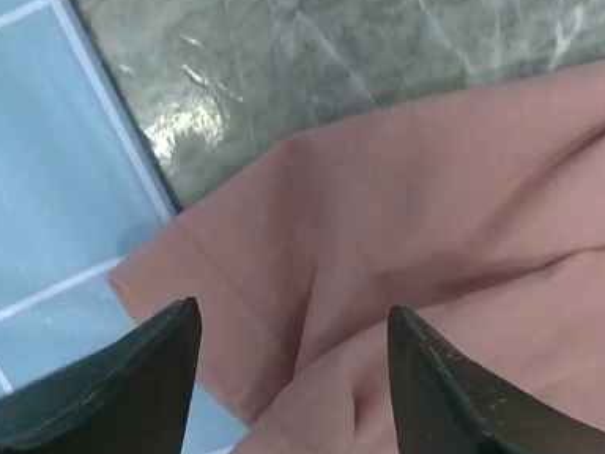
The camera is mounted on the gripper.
* **closer: the point at (x=463, y=440) or the point at (x=233, y=347):** the point at (x=463, y=440)
* **farther from camera (the point at (x=129, y=224) vs the point at (x=512, y=388)):** the point at (x=129, y=224)
* **farthest of the point at (x=172, y=18) and the point at (x=399, y=353):** the point at (x=172, y=18)
* **spatial distance the point at (x=172, y=18) to the point at (x=233, y=347):** 0.109 m
* **the t-shirt located at (x=523, y=226) to the point at (x=463, y=440) dist:** 0.161 m
* **the point at (x=27, y=448) to the point at (x=399, y=353) straight line:** 0.083 m
* **the t-shirt located at (x=523, y=226) range from camera:** 0.220 m
